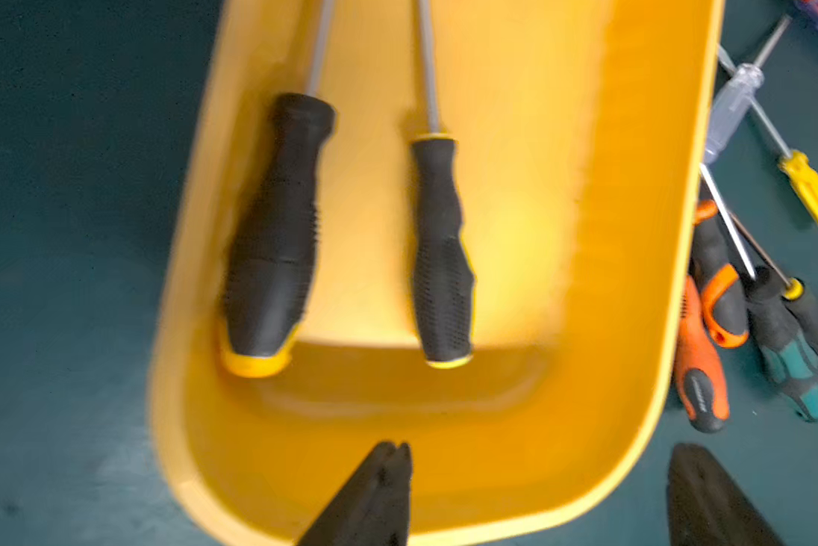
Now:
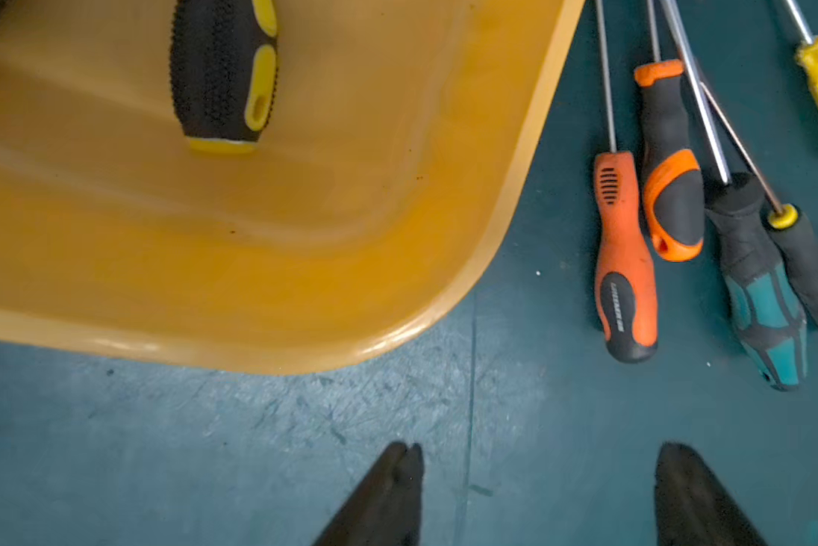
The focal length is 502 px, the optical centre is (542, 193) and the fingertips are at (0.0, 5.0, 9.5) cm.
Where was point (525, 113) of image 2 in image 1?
[668, 290]
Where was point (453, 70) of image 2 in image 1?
[571, 250]
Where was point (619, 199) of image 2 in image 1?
[688, 313]
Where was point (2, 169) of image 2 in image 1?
[310, 416]
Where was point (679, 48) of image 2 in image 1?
[710, 192]
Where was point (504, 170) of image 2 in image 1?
[662, 330]
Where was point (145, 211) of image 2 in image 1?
[399, 419]
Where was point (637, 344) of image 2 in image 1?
[717, 419]
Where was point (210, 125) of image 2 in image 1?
[453, 352]
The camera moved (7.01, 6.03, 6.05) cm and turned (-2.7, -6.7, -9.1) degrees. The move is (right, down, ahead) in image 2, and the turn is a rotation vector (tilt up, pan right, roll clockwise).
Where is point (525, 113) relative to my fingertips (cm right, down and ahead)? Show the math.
In image 1: (668, 290)
Lens distortion: small
With the camera's turn undone = (668, 290) rotated by (2.7, 6.7, 9.1) degrees = (715, 293)
Disparity in x = 715 - 525 = 190 px
Pixels from centre = 715 - 542 = 173 px
Depth = (focal length · move right - pixels from centre · move ahead) / disparity = (502 · 7.01 - 173 · 6.05) / 190 = (3519.02 - 1046.65) / 190 = 2472.37 / 190 = 13.0 cm
Right of the camera ≈ -0.5 cm
Down from the camera ≈ -1.9 cm
From the fingertips = (right, down, depth) - fingertips = (-0.5, -1.9, 13.0) - (0.0, 5.0, 9.5) = (-0.5, -6.9, 3.5) cm
Between the fingers? no
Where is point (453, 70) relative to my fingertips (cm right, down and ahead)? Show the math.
In image 1: (571, 250)
Lens distortion: small
With the camera's turn undone = (571, 250) rotated by (2.7, 6.7, 9.1) degrees = (622, 235)
Disparity in x = 622 - 453 = 169 px
Pixels from centre = 622 - 542 = 80 px
Depth = (focal length · move right - pixels from centre · move ahead) / disparity = (502 · 7.01 - 80 · 6.05) / 169 = (3519.02 - 484) / 169 = 3035.02 / 169 = 18.0 cm
Right of the camera ≈ -3.2 cm
Down from the camera ≈ -4.1 cm
From the fingertips = (right, down, depth) - fingertips = (-3.2, -4.1, 18.0) - (0.0, 5.0, 9.5) = (-3.2, -9.1, 8.5) cm
Between the fingers? no
